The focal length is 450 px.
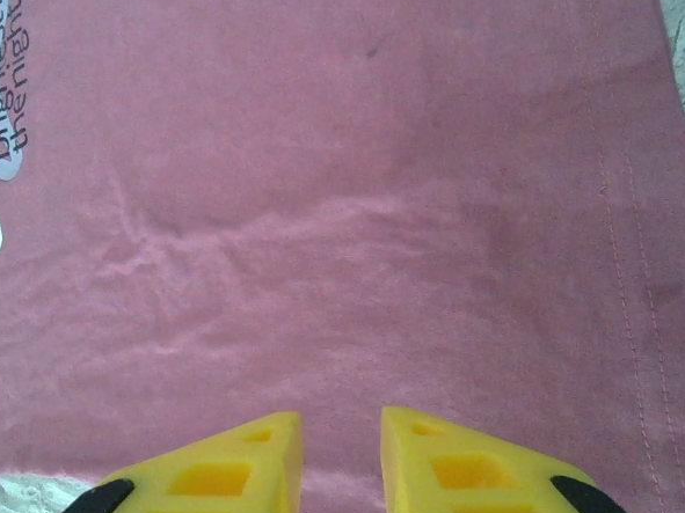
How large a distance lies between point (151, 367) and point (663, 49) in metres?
0.227

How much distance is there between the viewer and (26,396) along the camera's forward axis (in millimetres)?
251

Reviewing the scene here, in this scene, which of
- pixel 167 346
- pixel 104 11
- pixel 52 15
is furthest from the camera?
pixel 52 15

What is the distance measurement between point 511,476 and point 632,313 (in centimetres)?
8.8

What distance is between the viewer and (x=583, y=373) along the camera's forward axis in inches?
5.22

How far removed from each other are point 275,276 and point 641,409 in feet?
0.424

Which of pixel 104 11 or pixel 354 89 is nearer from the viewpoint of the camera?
pixel 354 89

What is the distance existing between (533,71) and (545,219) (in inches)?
1.88

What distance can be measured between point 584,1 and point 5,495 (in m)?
0.363

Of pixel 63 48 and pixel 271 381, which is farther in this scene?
pixel 63 48

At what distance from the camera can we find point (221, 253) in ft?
0.642

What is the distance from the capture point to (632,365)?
0.127 meters

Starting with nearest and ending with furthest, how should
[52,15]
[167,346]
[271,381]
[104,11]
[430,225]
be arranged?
[430,225] → [271,381] → [167,346] → [104,11] → [52,15]

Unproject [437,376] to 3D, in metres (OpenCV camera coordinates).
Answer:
(0.032, 0.040, 0.151)

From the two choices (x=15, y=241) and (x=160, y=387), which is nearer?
(x=160, y=387)

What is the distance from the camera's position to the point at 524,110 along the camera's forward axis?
145 millimetres

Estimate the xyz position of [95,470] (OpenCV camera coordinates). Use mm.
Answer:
(-124, 108, 223)

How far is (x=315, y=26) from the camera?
182mm

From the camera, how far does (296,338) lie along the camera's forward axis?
0.177 m

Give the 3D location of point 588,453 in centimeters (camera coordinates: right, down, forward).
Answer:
(7.1, 5.7, 13.1)

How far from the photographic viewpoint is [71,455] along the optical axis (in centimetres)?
23.1

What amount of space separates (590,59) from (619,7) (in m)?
0.016

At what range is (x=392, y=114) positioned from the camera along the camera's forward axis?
0.165 meters
